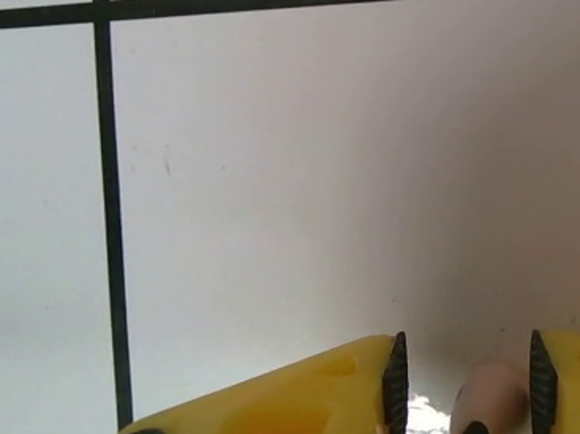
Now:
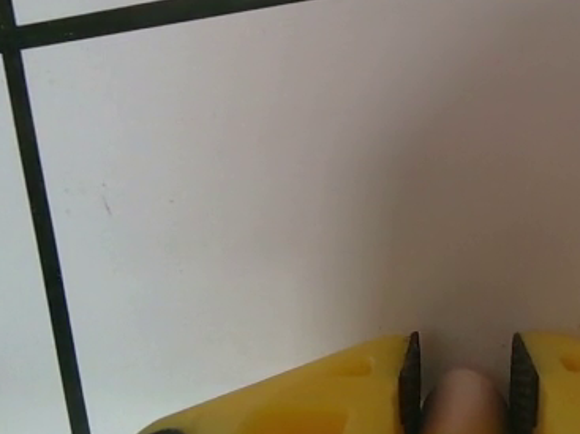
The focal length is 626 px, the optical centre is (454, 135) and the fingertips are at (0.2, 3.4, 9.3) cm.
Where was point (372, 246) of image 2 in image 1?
[393, 227]
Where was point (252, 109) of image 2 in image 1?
[304, 93]
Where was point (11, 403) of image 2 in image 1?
[66, 330]
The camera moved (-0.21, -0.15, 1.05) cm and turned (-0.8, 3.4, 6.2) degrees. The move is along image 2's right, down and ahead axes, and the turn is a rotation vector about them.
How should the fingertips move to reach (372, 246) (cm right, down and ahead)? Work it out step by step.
Same point in image 1: (393, 227)
Lens distortion: small
Corrected for the turn = (393, 227) rotated by (0.8, -3.4, -6.2) degrees = (365, 227)
Disparity in y = 227 - 246 = -19 px
Pixels from centre = 227 - 135 = 92 px
Depth = (focal length * move down - pixels from centre * move ahead) / disparity = (626 * (-0.15) - 92 * 1.05) / (-19) = (-93.9 - 96.6) / (-19) = -190.5 / (-19) = 10.0 cm
Right of the camera = (x - centre x) * depth / focal length = (372 - 454) * 10.0 / 626 = -1.3 cm
Down from the camera = (y - centre y) * depth / focal length = (246 - 135) * 10.0 / 626 = 1.8 cm
From the fingertips = (right, down, depth) - fingertips = (-1.3, 1.8, 10.0) - (0.2, 3.4, 9.3) = (-1.5, -1.6, 0.7) cm
Between the fingers? maybe
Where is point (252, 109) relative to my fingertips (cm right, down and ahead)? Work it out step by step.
Same point in image 1: (304, 93)
Lens distortion: small
Corrected for the turn = (304, 93) rotated by (0.8, -3.4, -6.2) degrees = (260, 102)
Disparity in x = 260 - 252 = 8 px, too small to triangulate
Depth by eye ~ 9.7 cm
Right of the camera = (x - centre x) * depth / focal length = (252 - 454) * 9.7 / 626 = -3.1 cm
Down from the camera = (y - centre y) * depth / focal length = (109 - 135) * 9.7 / 626 = -0.4 cm
From the fingertips = (right, down, depth) - fingertips = (-3.1, -0.4, 9.7) - (0.2, 3.4, 9.3) = (-3.3, -3.8, 0.4) cm
Between the fingers? no
